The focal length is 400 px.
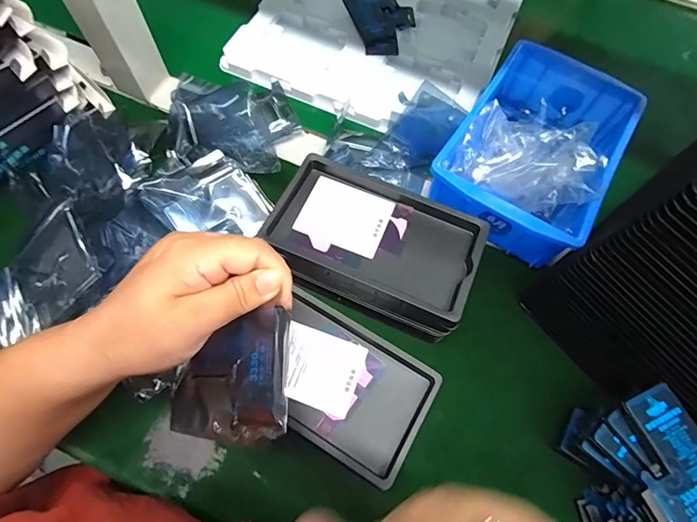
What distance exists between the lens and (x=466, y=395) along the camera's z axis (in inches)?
12.77

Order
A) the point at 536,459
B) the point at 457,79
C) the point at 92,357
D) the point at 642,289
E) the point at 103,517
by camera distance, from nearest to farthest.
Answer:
the point at 92,357
the point at 103,517
the point at 642,289
the point at 536,459
the point at 457,79

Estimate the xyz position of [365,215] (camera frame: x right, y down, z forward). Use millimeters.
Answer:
(14, -37, 325)

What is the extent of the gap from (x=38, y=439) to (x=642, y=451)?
0.374 meters

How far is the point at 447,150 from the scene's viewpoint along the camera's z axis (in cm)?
33.6

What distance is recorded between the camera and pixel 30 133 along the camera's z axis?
0.356 m

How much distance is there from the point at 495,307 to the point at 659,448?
0.142 meters

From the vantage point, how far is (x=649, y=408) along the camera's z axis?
0.860 ft

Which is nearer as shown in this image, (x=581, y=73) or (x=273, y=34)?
(x=581, y=73)

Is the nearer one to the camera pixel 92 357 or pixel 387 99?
pixel 92 357

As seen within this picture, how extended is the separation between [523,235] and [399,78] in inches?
9.52

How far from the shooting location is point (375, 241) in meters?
0.315

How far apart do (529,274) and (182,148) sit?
34.6cm

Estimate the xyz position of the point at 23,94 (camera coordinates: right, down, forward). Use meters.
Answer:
(-0.269, -0.138, 0.332)

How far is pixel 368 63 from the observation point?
450 mm

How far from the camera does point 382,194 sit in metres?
0.335

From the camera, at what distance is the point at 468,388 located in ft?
1.069

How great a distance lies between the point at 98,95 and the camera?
1.419 ft

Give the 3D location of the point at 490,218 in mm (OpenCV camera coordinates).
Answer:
(122, -37, 345)

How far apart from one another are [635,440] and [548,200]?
0.204 metres

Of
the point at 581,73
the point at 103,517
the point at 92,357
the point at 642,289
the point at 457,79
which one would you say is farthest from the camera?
the point at 457,79

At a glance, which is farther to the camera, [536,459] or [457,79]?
[457,79]

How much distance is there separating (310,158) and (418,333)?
0.564 feet
